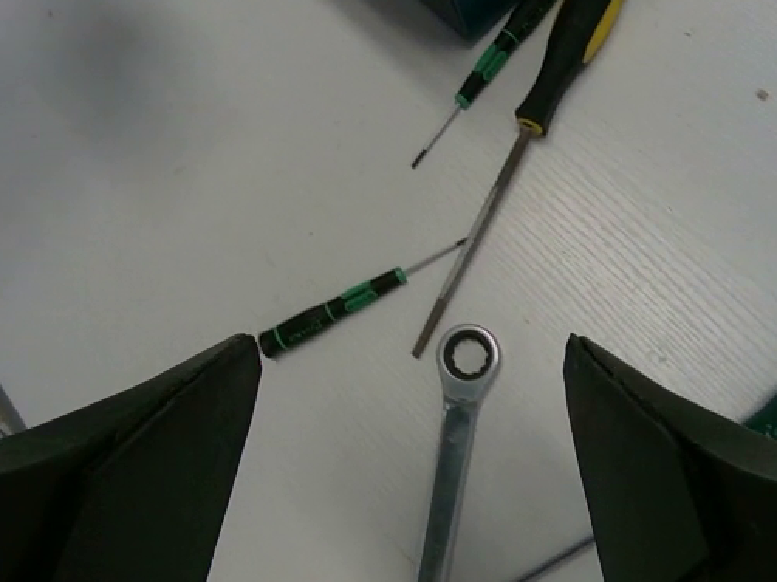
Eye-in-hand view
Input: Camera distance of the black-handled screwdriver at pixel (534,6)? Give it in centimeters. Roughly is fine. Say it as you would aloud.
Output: thirty-seven centimetres
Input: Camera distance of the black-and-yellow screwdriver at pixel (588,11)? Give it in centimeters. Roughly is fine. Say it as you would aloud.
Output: thirty-four centimetres
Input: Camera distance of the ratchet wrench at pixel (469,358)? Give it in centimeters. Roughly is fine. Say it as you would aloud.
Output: thirty-five centimetres
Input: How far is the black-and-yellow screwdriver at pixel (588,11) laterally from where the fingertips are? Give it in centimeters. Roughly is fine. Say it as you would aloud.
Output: nine centimetres right
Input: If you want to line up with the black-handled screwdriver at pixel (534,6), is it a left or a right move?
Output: right
